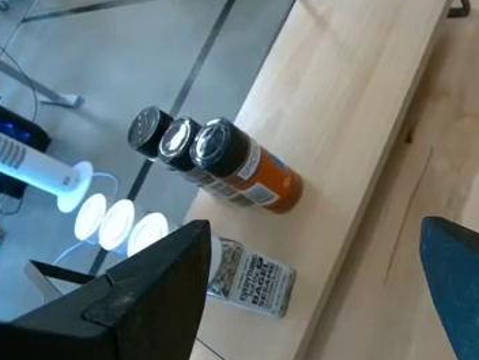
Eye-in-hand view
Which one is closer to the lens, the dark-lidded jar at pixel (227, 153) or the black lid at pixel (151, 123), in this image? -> the dark-lidded jar
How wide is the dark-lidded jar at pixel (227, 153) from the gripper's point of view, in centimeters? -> approx. 3.9 centimeters
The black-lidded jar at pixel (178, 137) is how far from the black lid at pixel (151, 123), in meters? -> approx. 0.040 meters
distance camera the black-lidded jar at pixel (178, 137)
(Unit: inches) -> approx. 14.7 inches
